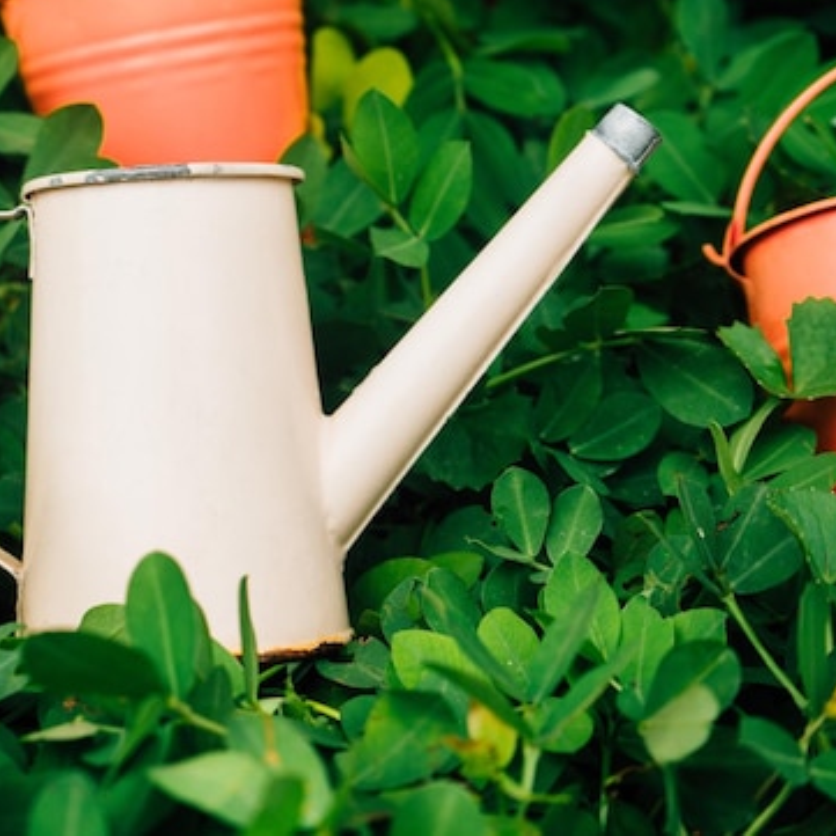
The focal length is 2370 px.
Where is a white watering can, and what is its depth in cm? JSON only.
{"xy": [225, 385], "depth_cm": 49.9}
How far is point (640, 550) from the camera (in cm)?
52.3
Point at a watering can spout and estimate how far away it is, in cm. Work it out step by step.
Position in the image: (471, 325)
Endpoints: (327, 524), (638, 116)
Apparent span = √((638 − 327)² + (524 − 116)²) = 513 px
Physical span ≈ 11.0 cm
Depth = focal length × physical span / apparent span = 2370 × 11.0 / 513 = 50.8 cm
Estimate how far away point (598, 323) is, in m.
0.557
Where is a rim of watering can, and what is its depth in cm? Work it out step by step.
Position in the image: (158, 174)
Endpoints: (22, 188), (299, 167)
Apparent span = √((299 − 22)² + (188 − 167)²) = 278 px
Physical span ≈ 5.9 cm
Depth = focal length × physical span / apparent span = 2370 × 5.9 / 278 = 50.3 cm
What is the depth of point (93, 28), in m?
0.590
